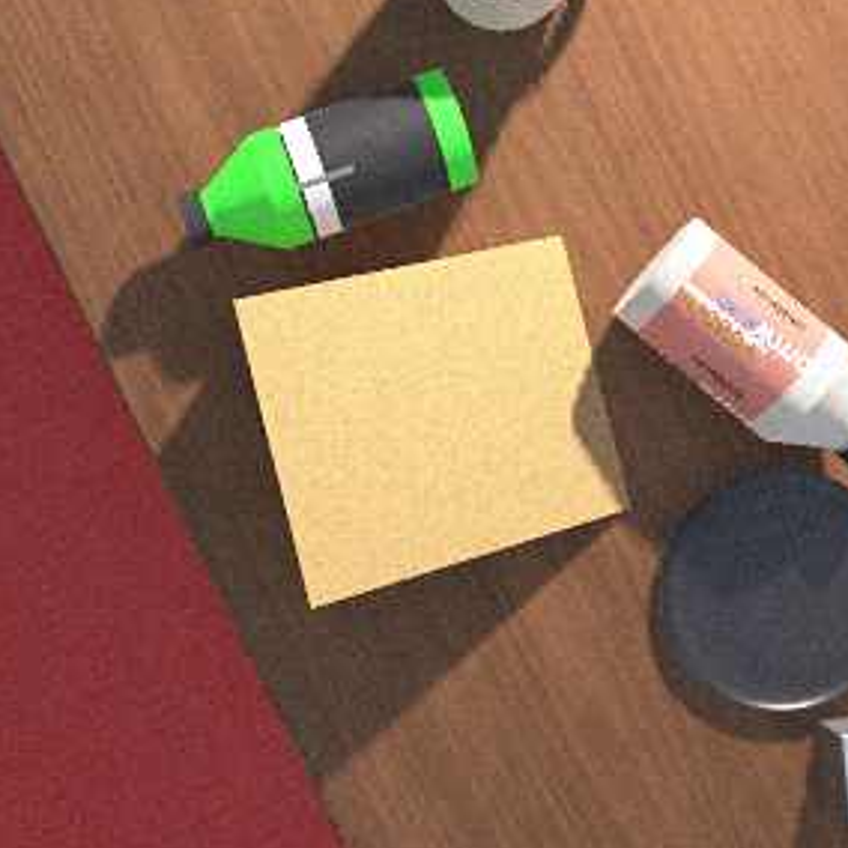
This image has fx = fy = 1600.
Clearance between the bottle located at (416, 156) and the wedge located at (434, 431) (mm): 26 mm
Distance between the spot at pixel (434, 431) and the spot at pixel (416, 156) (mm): 142 mm
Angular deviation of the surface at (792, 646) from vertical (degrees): 90°
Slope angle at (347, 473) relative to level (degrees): 29°
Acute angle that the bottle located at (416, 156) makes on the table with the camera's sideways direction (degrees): 20°
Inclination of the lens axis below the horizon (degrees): 87°
